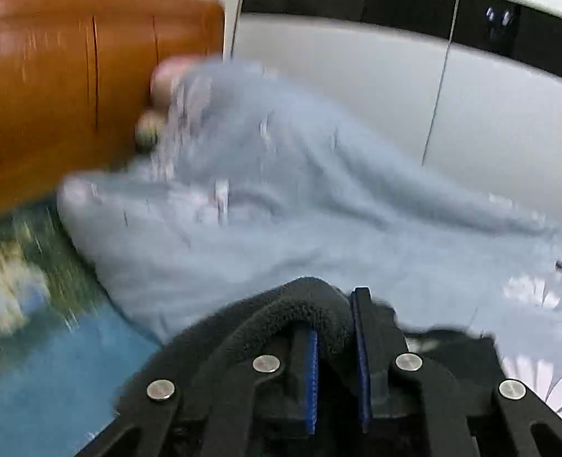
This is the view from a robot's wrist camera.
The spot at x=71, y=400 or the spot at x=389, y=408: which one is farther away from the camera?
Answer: the spot at x=71, y=400
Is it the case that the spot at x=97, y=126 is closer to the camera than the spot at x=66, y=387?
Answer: no
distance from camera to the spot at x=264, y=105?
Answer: roughly 83 centimeters
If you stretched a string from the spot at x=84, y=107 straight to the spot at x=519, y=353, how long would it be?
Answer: roughly 121 centimeters
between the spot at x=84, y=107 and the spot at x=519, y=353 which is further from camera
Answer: the spot at x=84, y=107
